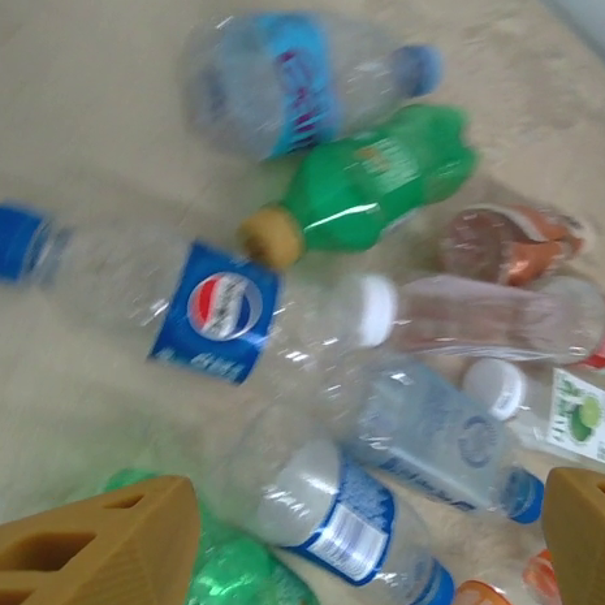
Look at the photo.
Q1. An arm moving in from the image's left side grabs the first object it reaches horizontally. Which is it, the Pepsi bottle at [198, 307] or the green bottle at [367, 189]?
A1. the Pepsi bottle

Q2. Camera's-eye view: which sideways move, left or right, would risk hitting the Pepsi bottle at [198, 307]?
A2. left

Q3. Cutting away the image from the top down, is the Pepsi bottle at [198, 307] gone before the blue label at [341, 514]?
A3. yes

